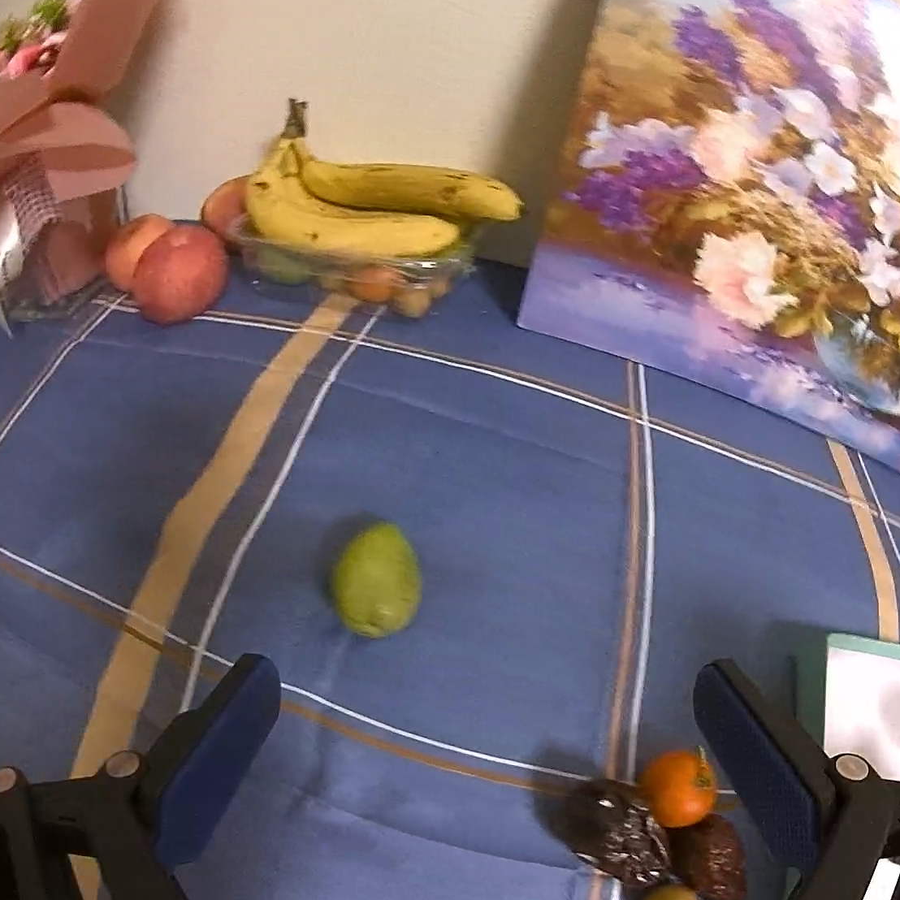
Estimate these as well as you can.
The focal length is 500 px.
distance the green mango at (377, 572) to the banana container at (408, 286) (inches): 9
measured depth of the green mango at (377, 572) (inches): 8
